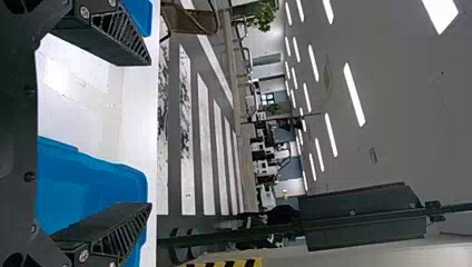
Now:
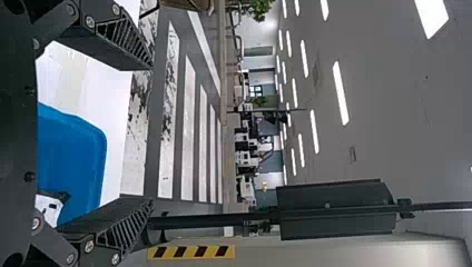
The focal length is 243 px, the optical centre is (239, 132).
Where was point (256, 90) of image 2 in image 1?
[268, 98]
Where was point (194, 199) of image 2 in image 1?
[216, 213]
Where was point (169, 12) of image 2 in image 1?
[179, 37]
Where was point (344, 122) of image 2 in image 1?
[361, 124]
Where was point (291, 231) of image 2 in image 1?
[317, 242]
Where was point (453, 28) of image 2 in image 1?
[463, 21]
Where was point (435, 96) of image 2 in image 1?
[454, 90]
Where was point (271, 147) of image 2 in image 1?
[288, 154]
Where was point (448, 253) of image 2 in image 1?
out of view
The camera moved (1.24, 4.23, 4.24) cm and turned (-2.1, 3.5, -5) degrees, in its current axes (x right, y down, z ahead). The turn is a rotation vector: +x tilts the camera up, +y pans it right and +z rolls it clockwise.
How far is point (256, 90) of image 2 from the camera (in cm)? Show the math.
In image 1: (268, 98)
Lens distortion: small
Without the rotation = (268, 98) rotated by (2.1, -3.5, 5) degrees = (256, 91)
Shift in y = 91 - 90 = 1 px, too small to triangulate
Estimated depth ≈ 860.7 cm
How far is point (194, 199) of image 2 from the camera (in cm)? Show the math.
In image 1: (216, 213)
Lens distortion: small
Without the rotation = (216, 213) rotated by (2.1, -3.5, 5) degrees = (195, 201)
Shift in y = 201 - 199 = 2 px, too small to triangulate
Estimated depth ≈ 376.9 cm
